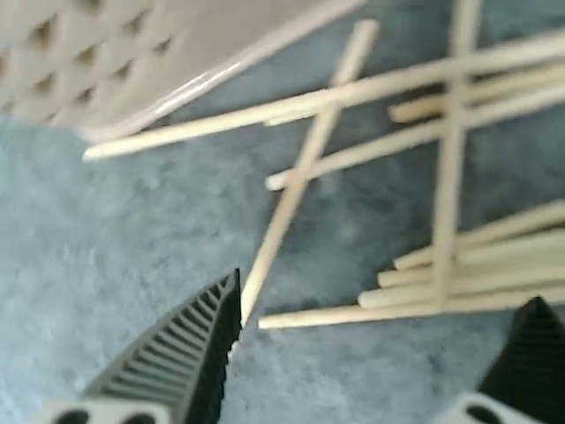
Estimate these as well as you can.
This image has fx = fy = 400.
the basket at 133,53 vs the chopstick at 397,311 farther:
the chopstick
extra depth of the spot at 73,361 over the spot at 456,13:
0.052 metres
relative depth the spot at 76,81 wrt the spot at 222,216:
-0.036 metres
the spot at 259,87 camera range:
0.139 metres
